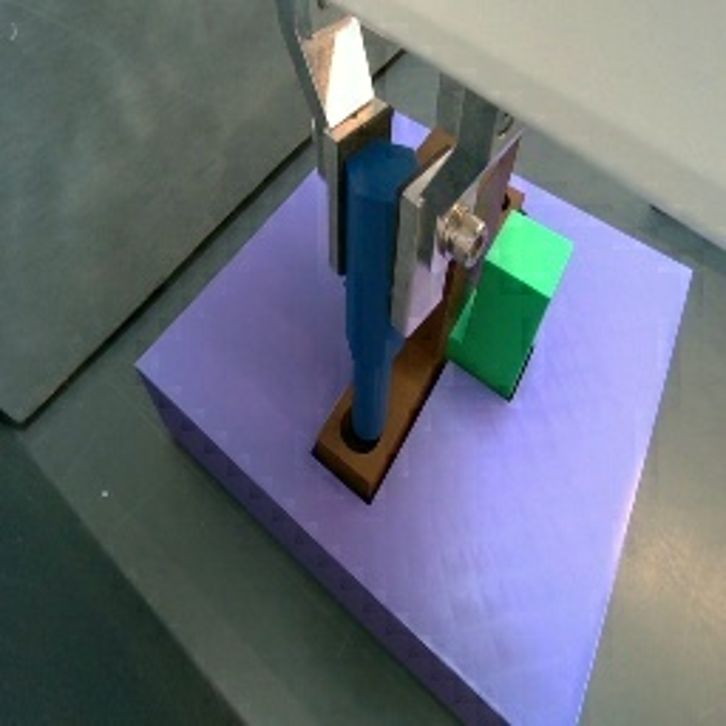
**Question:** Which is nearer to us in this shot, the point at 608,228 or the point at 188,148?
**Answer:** The point at 608,228 is the nearer one.

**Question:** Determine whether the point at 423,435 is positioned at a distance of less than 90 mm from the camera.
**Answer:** No.

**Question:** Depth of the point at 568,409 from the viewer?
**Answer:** Depth: 220 mm.

